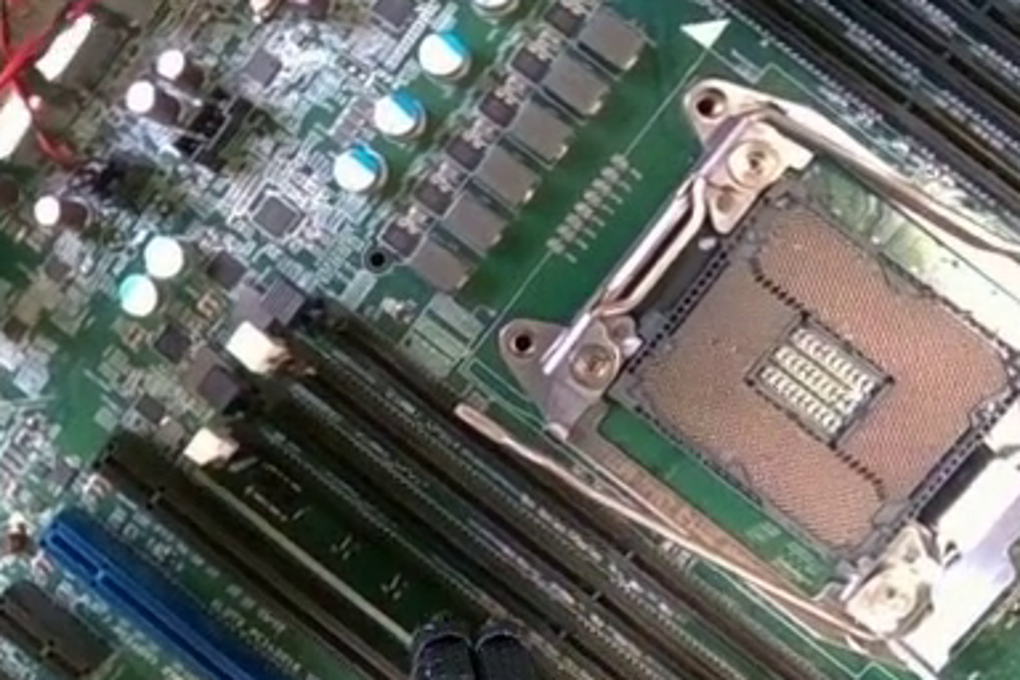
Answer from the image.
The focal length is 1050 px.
Would you mind estimating how wide the processor socket is?
Approx. 59 mm.
